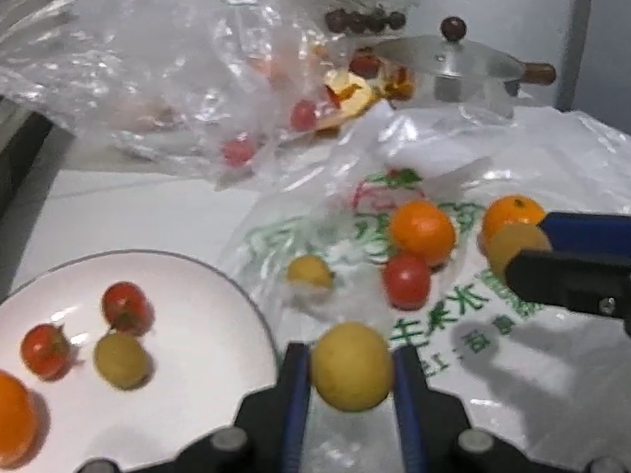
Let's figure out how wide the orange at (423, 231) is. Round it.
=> 4 centimetres
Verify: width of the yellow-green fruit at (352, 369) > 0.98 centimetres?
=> yep
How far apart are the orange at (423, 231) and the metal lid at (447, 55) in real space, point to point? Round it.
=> 26 centimetres
